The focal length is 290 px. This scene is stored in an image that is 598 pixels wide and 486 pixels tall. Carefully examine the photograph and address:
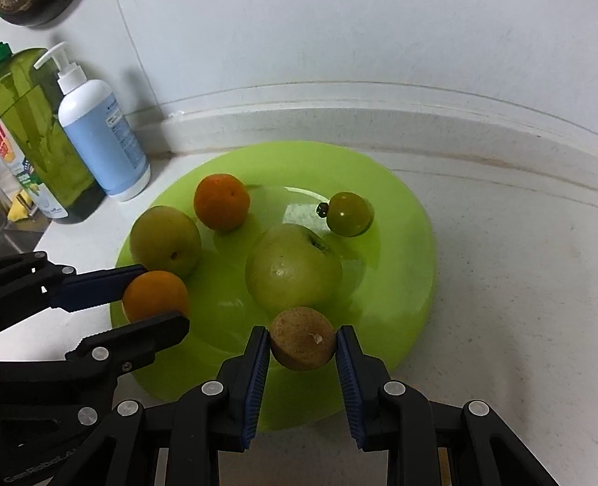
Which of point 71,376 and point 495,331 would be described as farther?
point 495,331

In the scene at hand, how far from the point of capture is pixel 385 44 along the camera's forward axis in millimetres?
185

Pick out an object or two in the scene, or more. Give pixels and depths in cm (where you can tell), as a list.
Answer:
- white-blue pump bottle (103, 141): 21.1 cm
- small green tomato (349, 214): 17.5 cm
- green apple (294, 267): 13.1 cm
- green soap bottle (35, 132)
- brown fruit (303, 338): 10.9 cm
- white counter (531, 309): 14.0 cm

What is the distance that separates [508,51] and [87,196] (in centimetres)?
44.0

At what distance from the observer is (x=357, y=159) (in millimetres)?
215

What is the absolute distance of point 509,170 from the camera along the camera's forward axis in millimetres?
218

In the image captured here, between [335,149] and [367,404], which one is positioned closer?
[367,404]

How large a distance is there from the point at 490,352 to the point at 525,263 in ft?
0.254

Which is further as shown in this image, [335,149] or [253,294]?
[335,149]

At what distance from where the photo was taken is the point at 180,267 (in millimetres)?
170

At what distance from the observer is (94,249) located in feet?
0.770

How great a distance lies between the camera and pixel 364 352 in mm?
131

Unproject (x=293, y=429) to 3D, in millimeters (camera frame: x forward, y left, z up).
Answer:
(126, 3, -96)

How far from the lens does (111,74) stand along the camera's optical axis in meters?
0.236

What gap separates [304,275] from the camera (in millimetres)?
131

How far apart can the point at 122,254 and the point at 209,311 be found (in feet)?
0.298

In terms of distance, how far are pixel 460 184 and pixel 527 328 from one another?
0.131 m

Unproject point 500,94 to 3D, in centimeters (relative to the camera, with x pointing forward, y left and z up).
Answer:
(18.3, -17.7, 13.4)
